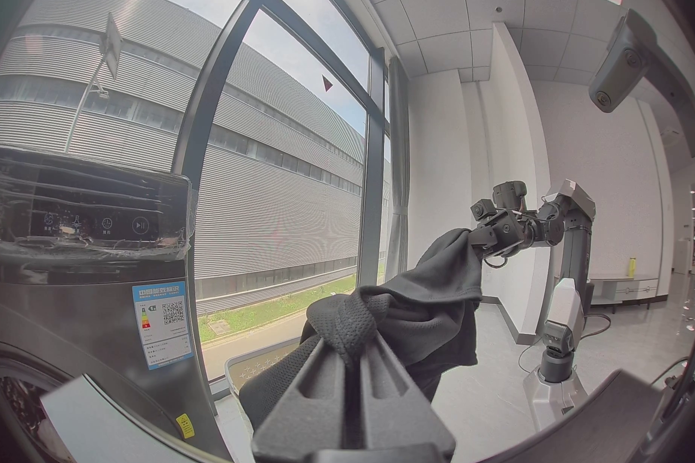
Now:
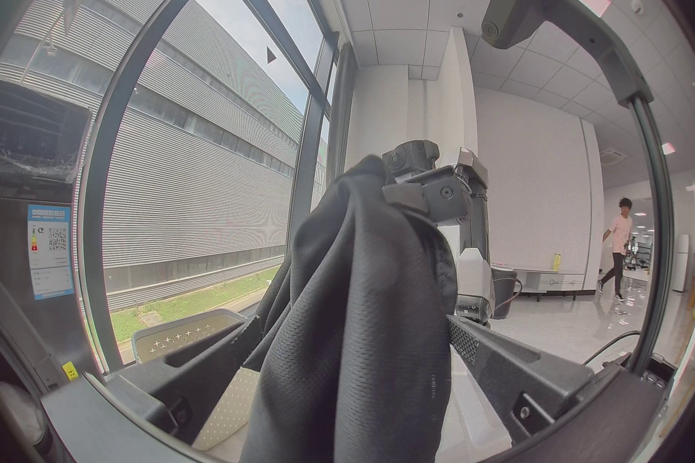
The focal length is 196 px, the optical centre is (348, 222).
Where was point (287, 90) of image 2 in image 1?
[343, 113]
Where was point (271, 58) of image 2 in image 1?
[328, 86]
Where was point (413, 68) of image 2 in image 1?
[463, 72]
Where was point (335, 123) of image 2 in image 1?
[396, 140]
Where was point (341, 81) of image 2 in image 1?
[395, 97]
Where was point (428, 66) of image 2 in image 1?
[478, 67]
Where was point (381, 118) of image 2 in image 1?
[441, 128]
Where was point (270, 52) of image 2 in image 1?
[326, 80]
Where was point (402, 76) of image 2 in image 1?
[454, 81]
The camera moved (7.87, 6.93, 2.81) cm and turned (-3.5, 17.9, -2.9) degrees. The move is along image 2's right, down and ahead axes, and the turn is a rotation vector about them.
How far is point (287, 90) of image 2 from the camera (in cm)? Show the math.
Same point in image 1: (343, 113)
Lens distortion: too large to triangulate
Estimated depth ≈ 136.9 cm
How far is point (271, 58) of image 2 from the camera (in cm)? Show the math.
Same point in image 1: (328, 86)
Lens distortion: too large to triangulate
Estimated depth ≈ 108.9 cm
